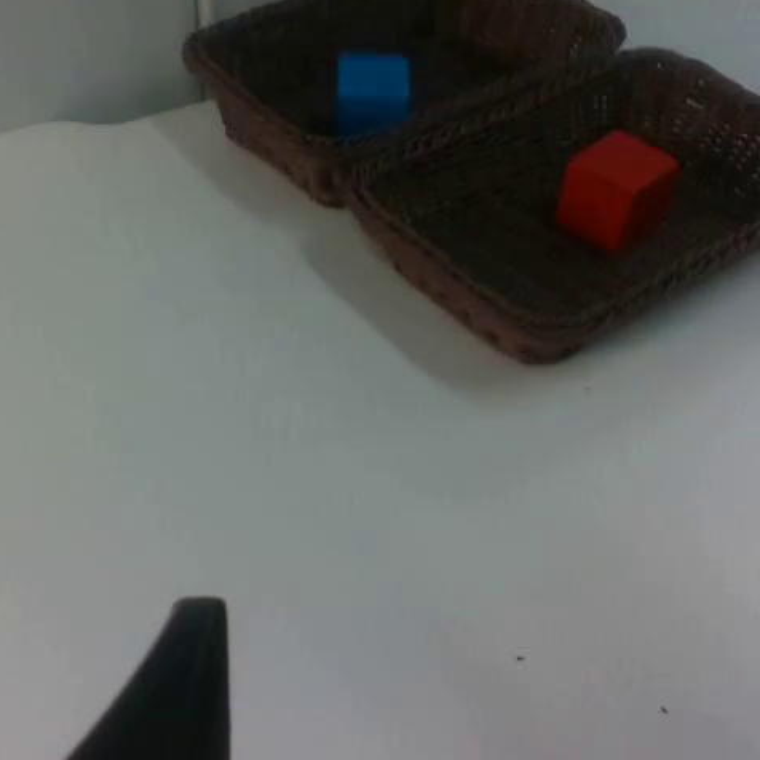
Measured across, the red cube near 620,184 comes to 7.2 centimetres.
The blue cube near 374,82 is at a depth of 67.2 centimetres.
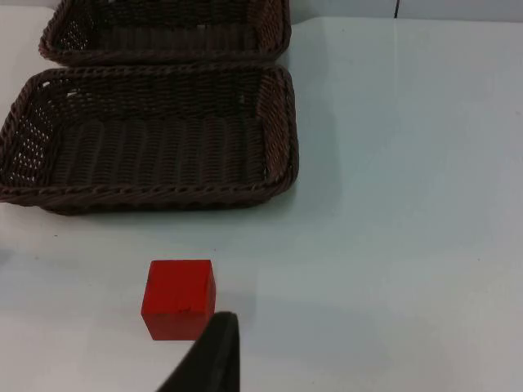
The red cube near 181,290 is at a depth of 38.7 centimetres.
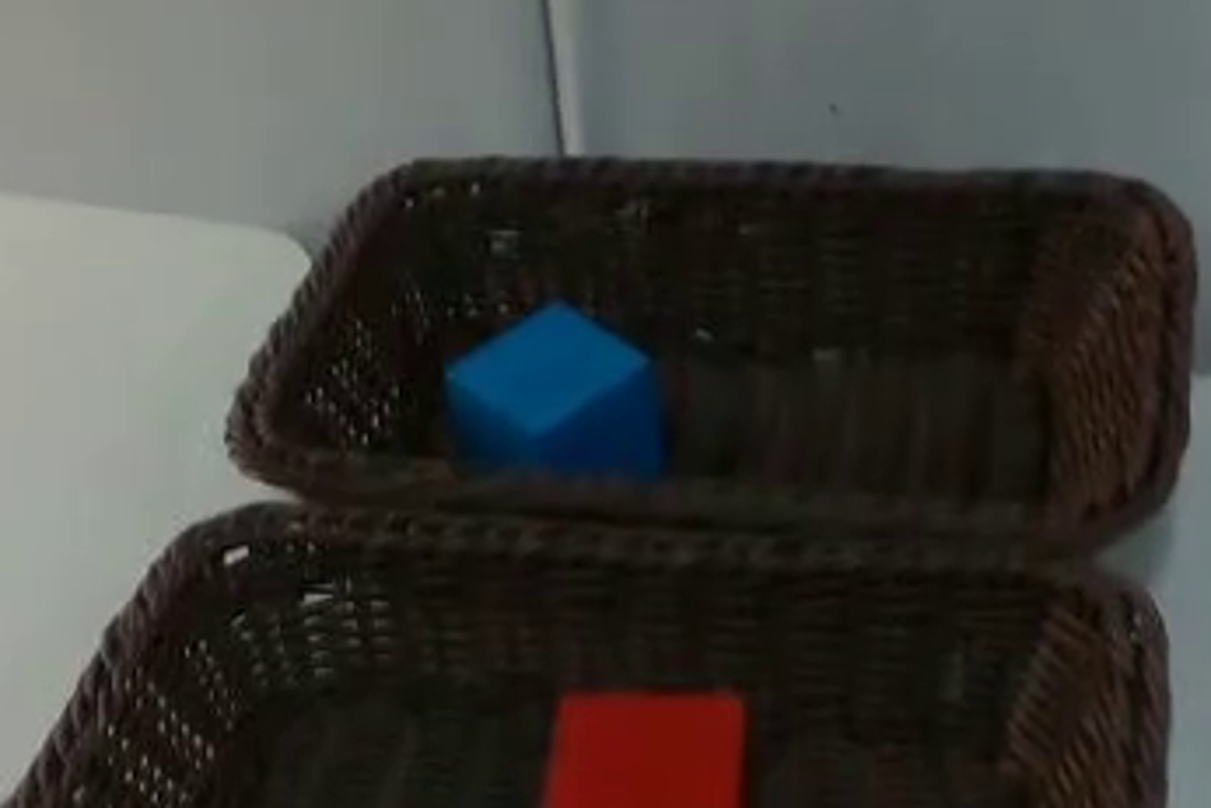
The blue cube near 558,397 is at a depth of 65.9 centimetres.
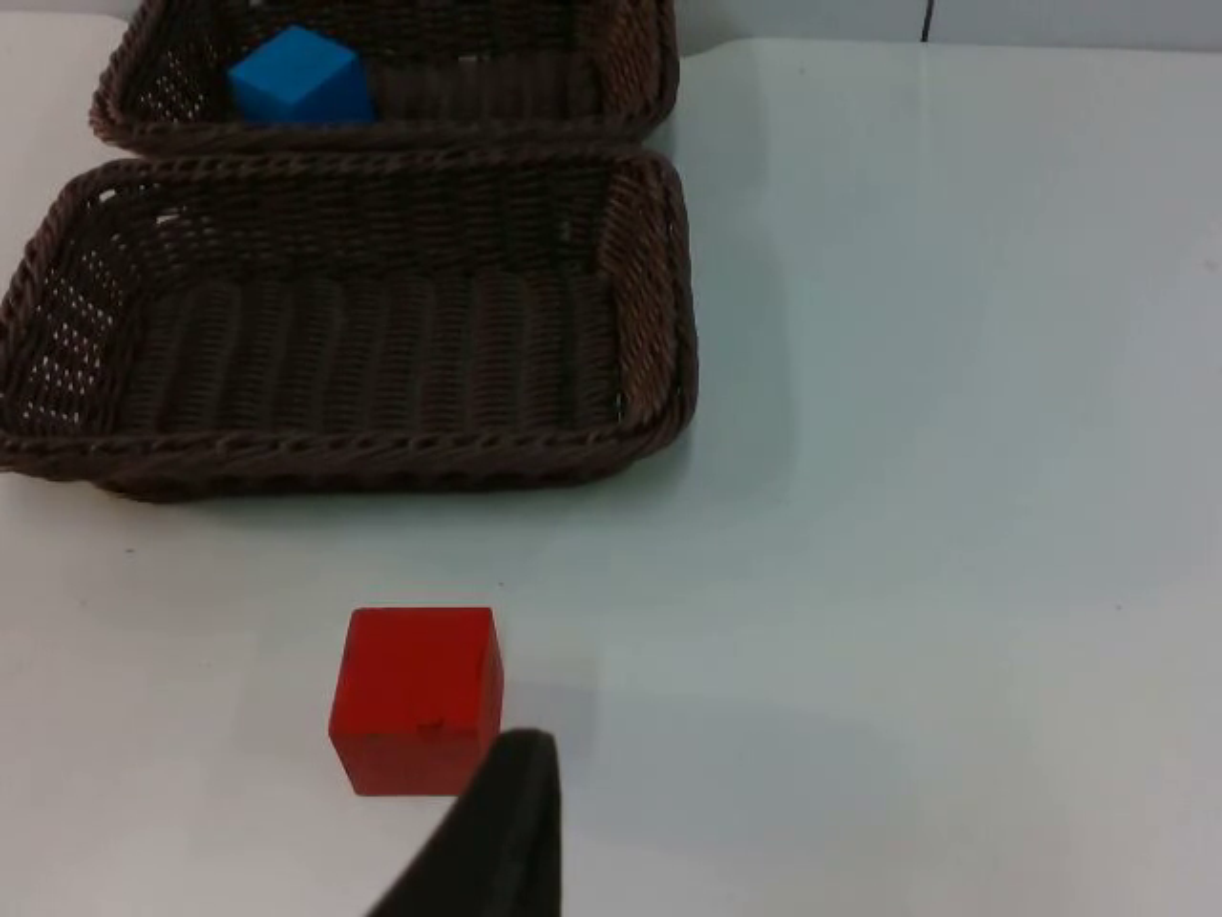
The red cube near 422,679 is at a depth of 38.7 centimetres.
